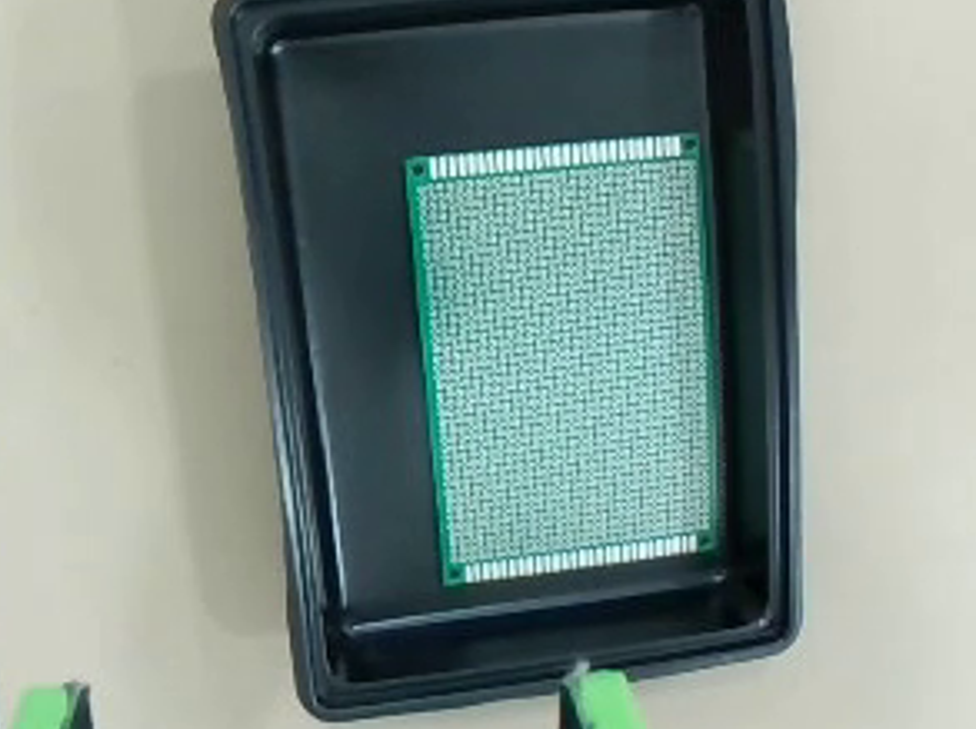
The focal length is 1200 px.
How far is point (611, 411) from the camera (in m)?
0.323
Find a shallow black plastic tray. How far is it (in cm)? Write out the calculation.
Pixel: (361, 68)
Edge pixels: (265, 353), (790, 287)
Apparent size = sqrt((790 - 265)^2 + (353 - 287)^2) = 529 px
True size: about 13.3 cm
Distance = focal length * true size / apparent size = 1200 * 13.3 / 529 = 30.2 cm
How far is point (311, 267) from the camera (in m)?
0.309
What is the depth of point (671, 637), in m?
0.318
